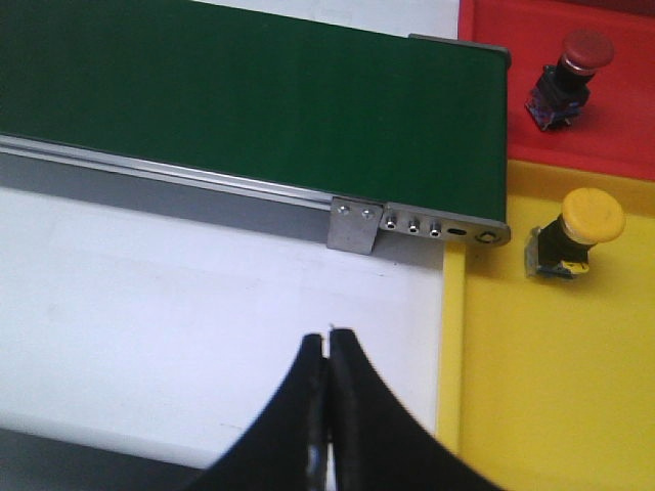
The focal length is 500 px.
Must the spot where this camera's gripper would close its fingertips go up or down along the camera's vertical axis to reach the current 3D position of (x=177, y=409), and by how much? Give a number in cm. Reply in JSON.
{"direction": "down", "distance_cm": 7.8}

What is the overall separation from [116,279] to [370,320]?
7.12 inches

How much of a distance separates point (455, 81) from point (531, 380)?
214 mm

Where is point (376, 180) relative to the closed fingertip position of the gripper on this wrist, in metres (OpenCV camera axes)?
(0.030, -0.066, 0.207)

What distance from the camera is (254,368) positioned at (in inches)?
13.05

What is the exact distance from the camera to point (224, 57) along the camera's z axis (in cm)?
36.5

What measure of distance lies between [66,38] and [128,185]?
112 millimetres

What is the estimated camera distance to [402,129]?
1.129 ft

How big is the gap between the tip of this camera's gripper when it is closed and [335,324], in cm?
23.5

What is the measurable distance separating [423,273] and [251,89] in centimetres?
18.0

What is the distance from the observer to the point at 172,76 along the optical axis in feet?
1.160

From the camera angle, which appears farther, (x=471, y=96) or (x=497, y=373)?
(x=471, y=96)

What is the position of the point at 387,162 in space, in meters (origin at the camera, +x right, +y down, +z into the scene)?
(0.041, -0.047, 0.331)

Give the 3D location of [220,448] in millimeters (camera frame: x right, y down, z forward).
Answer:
(-63, 130, 308)

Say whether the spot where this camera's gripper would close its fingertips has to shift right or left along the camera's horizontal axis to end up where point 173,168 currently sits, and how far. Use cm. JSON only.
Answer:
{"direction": "left", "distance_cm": 9.9}

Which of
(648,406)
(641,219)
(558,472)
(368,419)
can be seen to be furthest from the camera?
(641,219)

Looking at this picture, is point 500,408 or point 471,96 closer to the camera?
point 500,408

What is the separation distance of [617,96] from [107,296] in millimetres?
462

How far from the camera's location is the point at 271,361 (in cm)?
33.4

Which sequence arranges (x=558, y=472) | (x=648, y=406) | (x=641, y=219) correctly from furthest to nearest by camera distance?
(x=641, y=219), (x=648, y=406), (x=558, y=472)

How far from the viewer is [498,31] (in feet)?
1.624

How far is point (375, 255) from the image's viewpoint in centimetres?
37.6

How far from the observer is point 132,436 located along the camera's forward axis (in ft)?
1.012

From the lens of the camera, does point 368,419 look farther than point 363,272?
No

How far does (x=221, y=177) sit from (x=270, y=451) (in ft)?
0.870

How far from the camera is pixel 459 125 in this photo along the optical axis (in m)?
0.348

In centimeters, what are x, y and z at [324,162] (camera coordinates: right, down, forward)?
(0.0, -4.7, 32.8)
